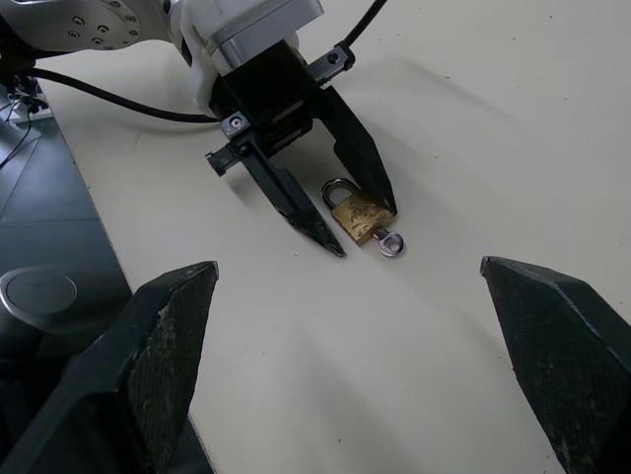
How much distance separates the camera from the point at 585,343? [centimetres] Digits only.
6.4
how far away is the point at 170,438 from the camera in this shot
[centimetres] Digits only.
7.1
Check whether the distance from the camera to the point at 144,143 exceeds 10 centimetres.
yes
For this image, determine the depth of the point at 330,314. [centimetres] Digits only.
18.5
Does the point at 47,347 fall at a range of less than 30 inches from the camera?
yes
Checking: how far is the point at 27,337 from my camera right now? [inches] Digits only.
12.8
